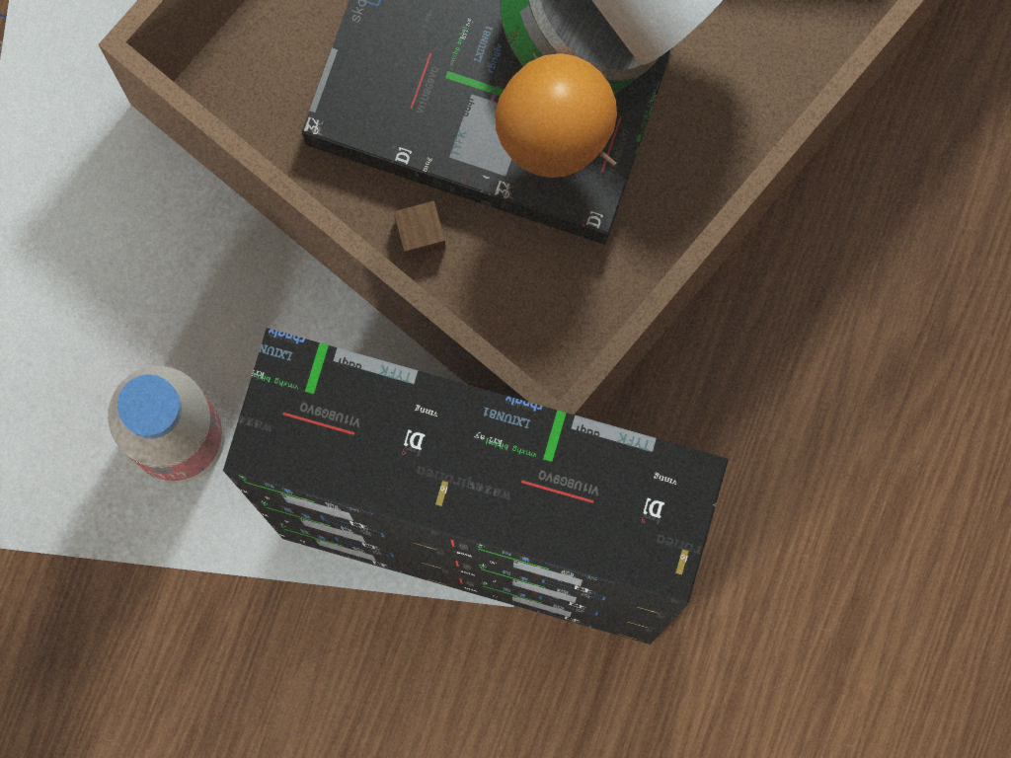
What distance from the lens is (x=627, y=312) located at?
4.763 ft

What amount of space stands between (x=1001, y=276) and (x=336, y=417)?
1.545 ft

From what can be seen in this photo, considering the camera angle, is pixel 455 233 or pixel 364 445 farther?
pixel 455 233

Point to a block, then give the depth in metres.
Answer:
(420, 230), 1.436 metres

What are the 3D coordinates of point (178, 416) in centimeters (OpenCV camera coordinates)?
(-16.0, 1.9, 133.1)

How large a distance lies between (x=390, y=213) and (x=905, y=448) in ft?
0.990

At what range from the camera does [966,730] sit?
142.1 centimetres

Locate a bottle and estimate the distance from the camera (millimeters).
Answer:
[166, 424], 1324 millimeters

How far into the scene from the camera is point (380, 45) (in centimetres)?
144.4

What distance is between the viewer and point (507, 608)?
1431 millimetres

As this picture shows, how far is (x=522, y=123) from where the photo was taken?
1.339 m

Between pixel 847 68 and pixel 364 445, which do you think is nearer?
pixel 364 445

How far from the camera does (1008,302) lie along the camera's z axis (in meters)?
1.456

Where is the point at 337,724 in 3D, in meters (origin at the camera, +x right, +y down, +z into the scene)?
(-0.088, 0.181, 1.422)

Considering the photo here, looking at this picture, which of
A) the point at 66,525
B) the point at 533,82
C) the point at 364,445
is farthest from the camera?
the point at 66,525

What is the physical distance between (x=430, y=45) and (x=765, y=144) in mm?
188

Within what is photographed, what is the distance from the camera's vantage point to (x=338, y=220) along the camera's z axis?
134.0cm

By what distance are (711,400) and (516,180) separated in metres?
0.156

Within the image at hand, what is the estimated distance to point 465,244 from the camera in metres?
1.457
